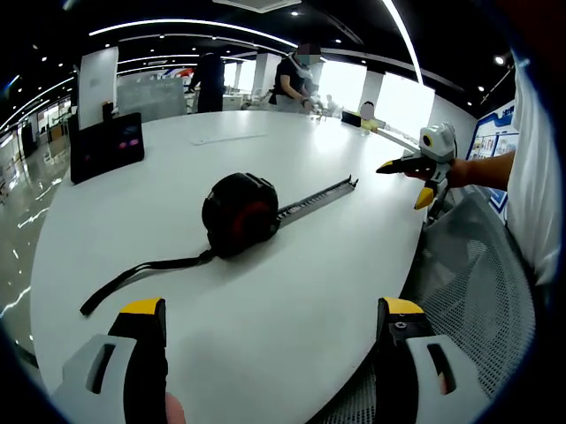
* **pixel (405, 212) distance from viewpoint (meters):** 0.380
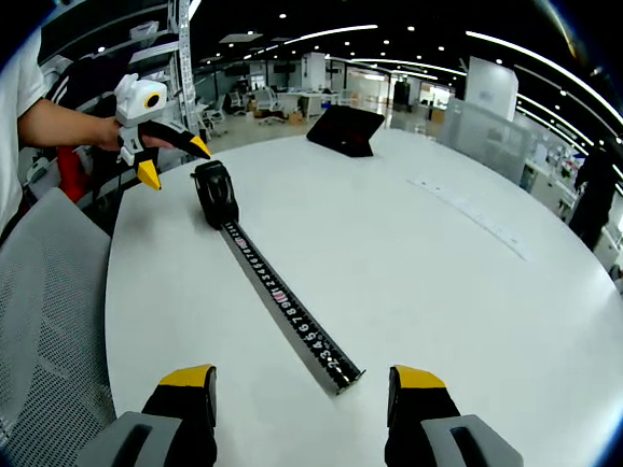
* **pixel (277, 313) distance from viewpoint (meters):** 0.198
